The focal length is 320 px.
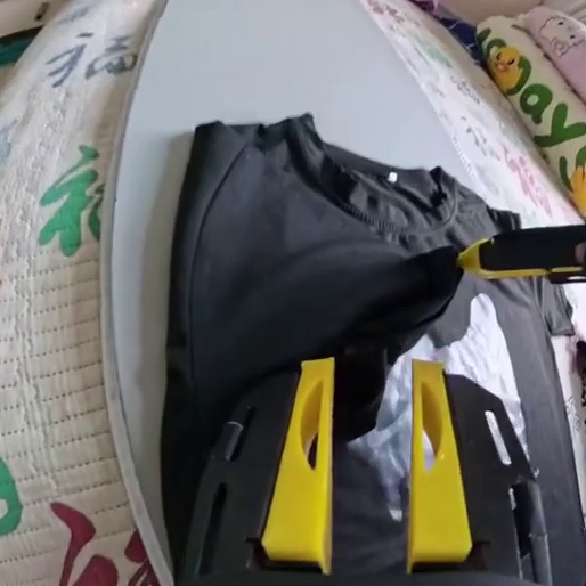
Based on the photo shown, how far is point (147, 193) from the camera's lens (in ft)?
0.765

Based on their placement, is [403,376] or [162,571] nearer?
[162,571]

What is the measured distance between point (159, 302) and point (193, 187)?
9.0 cm

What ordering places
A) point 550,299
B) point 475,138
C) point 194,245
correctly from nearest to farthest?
point 194,245, point 550,299, point 475,138

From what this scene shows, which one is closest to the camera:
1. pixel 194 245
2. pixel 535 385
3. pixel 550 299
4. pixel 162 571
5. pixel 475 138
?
pixel 162 571

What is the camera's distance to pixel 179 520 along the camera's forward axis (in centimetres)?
14.7

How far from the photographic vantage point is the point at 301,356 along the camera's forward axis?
0.216m

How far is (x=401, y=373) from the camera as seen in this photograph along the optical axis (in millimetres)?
245

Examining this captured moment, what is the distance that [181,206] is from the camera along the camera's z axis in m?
0.230

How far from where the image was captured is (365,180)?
328 millimetres

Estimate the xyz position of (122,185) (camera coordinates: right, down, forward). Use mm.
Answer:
(-132, -85, 228)

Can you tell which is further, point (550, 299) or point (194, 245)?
point (550, 299)

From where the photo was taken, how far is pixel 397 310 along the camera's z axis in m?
0.259

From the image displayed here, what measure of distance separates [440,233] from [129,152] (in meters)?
0.328

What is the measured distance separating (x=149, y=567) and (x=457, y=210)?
1.593 ft

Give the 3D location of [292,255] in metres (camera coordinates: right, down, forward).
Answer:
(-0.001, -0.029, 0.254)

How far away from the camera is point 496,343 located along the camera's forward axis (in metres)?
0.324

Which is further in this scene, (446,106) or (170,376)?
(446,106)

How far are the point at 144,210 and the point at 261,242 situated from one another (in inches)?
3.60

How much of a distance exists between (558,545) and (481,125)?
0.924 meters

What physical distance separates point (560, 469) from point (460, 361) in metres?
0.277

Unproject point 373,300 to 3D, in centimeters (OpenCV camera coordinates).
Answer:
(6.6, 0.5, 26.0)

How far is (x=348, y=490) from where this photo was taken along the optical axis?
7.44 inches
